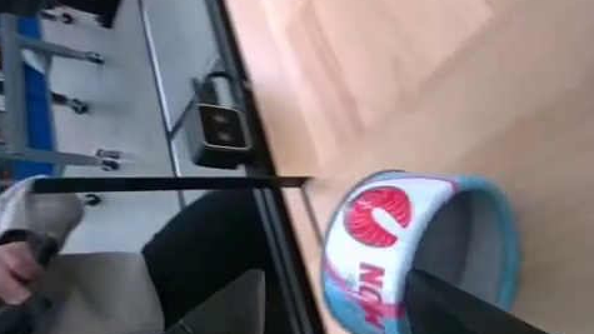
[INFO] gripper approach distance the salmon can located at (453, 214): 1.6 inches
[INFO] the salmon can located at (453, 214) alignment move from the gripper's centerline: 1.7 inches to the right; 0.2 inches up
